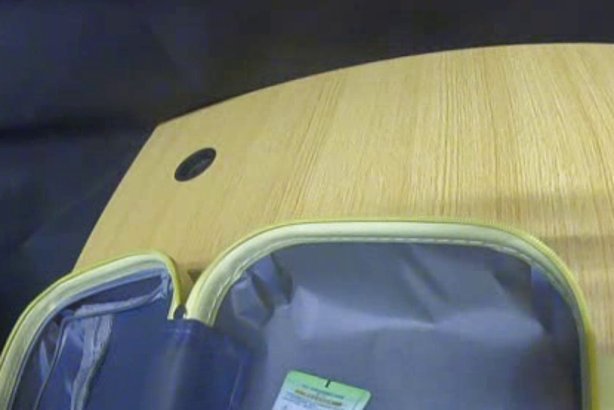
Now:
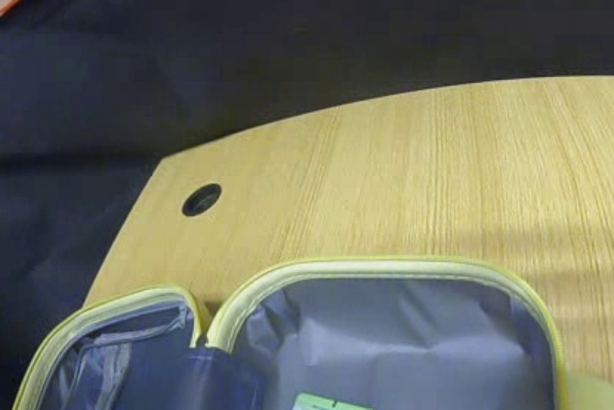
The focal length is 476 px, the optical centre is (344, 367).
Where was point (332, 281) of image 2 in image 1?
[326, 246]
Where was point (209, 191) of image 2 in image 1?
[203, 156]
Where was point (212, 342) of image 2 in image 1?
[191, 313]
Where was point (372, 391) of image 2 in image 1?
[370, 370]
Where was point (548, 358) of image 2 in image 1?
[573, 338]
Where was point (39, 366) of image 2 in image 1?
[18, 339]
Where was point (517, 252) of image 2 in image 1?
[535, 217]
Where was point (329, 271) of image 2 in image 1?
[323, 234]
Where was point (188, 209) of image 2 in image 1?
[181, 174]
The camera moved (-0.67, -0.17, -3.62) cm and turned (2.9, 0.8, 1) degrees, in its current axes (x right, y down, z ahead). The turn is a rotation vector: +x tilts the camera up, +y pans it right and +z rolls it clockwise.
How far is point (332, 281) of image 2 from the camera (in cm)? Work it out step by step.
Match in image 1: (326, 246)
Lens distortion: too large to triangulate
Estimated depth ≈ 29.5 cm
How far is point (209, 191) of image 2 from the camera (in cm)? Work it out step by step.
Match in image 1: (203, 156)
Lens distortion: too large to triangulate
Estimated depth ≈ 49.9 cm
